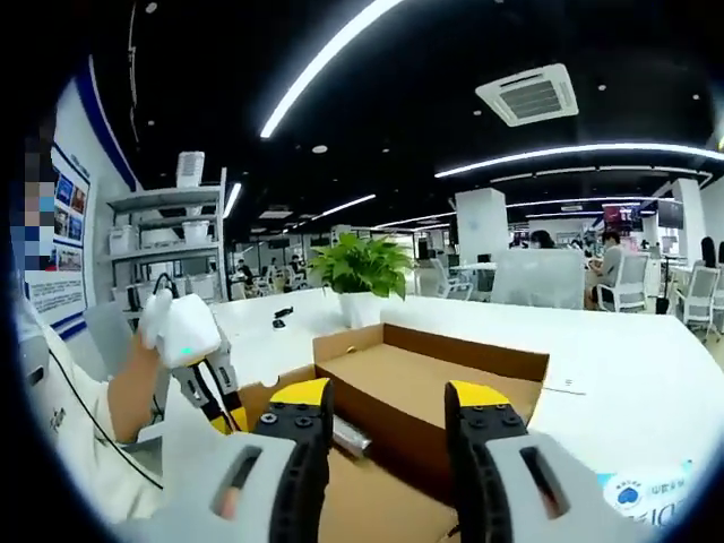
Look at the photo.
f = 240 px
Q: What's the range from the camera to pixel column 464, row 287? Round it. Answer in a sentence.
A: The camera depth at pixel column 464, row 287 is 11 feet.
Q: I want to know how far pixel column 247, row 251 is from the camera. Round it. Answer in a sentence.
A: The image puts pixel column 247, row 251 at a depth of 16 feet.
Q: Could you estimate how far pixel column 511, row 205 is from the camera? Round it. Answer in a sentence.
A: The distance between the lens and pixel column 511, row 205 is 15 feet.
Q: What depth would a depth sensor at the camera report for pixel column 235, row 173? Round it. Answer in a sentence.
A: The depth of pixel column 235, row 173 is 11 feet.
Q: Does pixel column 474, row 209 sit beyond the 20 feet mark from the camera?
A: no
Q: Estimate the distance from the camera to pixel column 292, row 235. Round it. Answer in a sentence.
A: Along the camera's viewing axis, pixel column 292, row 235 is 17 feet out.
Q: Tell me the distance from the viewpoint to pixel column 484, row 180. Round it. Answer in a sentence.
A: Along the camera's viewing axis, pixel column 484, row 180 is 14 feet out.
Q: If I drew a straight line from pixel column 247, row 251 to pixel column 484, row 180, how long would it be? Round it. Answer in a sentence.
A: The Euclidean distance from pixel column 247, row 251 to pixel column 484, row 180 measures 18 feet.
